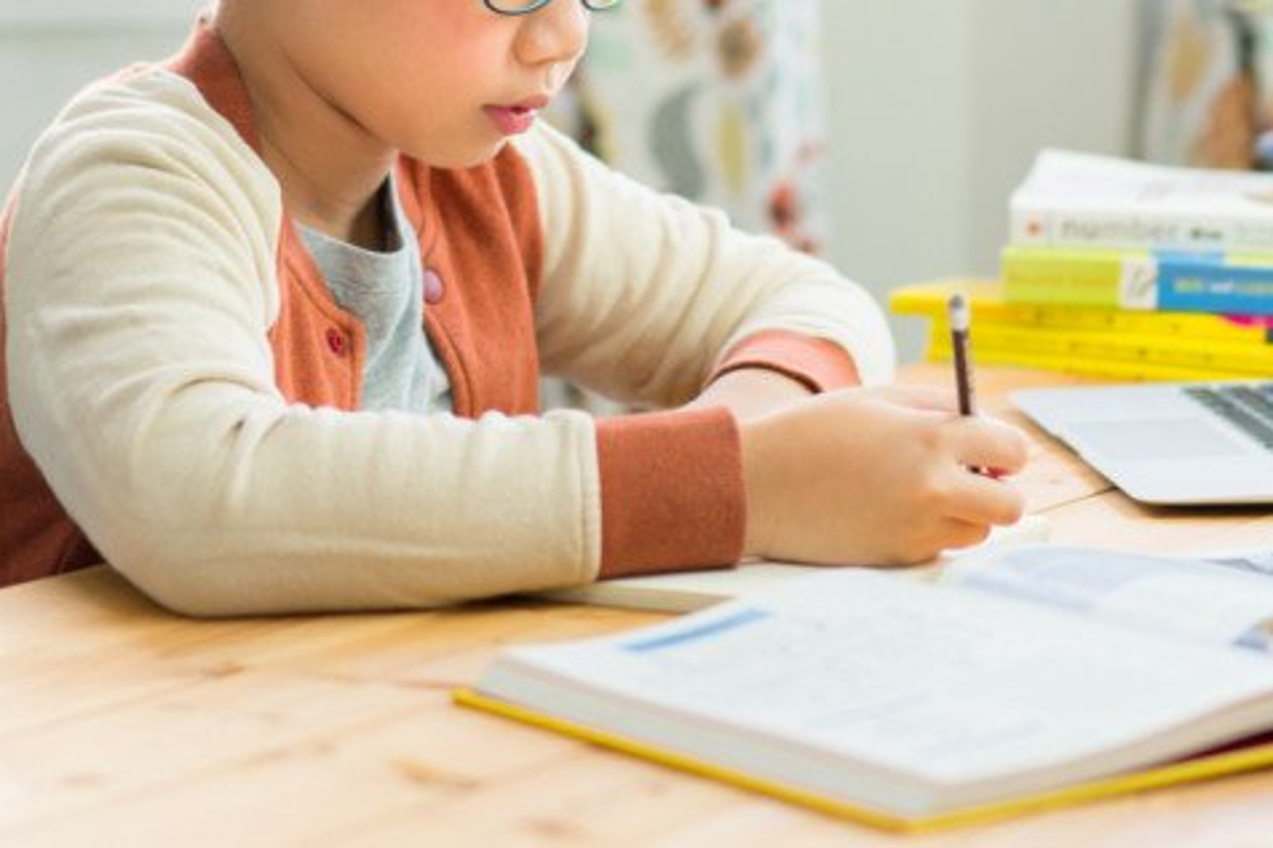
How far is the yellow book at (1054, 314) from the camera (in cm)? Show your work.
Edge pixels: (889, 295), (1267, 326)
Physical size ~ 25.7 cm
Size in pixels = sqrt((1267 - 889)**2 + (326 - 295)**2) = 379 px
Focal length ~ 2620 px
Depth = focal length * physical size / size in pixels = 2620 * 25.7 / 379 = 177.7 cm
